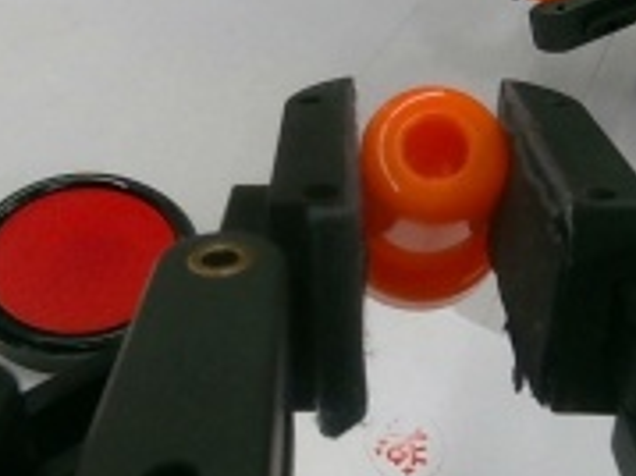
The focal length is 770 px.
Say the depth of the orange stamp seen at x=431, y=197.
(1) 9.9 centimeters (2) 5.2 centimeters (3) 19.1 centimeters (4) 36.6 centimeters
1
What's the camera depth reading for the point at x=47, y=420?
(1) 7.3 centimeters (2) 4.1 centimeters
1
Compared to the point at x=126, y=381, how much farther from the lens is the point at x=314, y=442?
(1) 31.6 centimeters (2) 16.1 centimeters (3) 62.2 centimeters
2
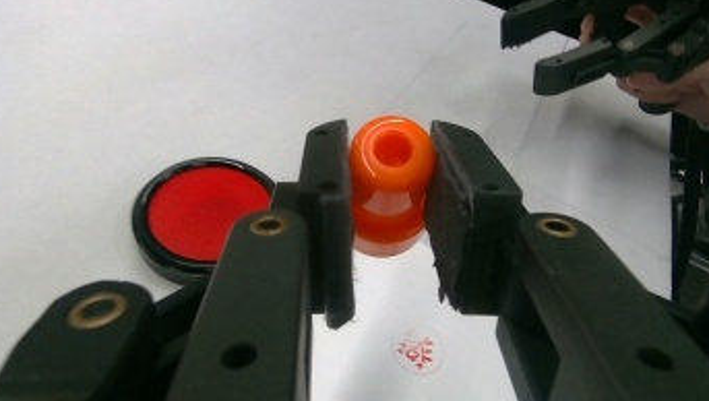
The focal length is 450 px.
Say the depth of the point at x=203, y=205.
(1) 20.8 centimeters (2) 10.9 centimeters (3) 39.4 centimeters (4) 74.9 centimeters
1
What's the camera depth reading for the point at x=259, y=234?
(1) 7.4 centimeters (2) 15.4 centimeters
1
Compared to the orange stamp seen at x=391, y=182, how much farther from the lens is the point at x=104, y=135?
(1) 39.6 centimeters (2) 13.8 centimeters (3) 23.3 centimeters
2
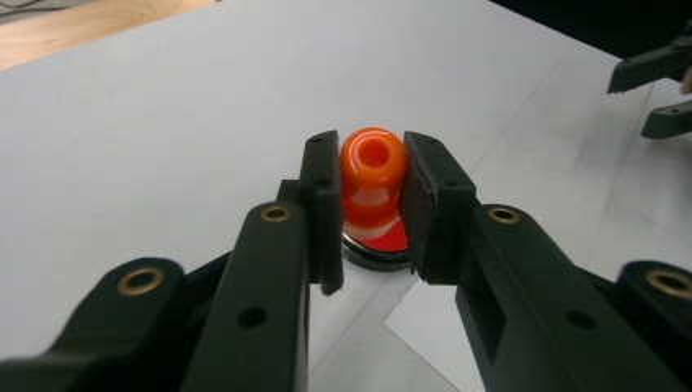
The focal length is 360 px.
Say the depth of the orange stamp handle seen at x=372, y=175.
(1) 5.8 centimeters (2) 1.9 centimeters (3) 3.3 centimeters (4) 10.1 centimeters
4
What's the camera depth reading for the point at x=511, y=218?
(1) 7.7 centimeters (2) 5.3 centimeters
1
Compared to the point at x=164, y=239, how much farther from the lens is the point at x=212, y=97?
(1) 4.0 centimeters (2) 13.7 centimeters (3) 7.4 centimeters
3
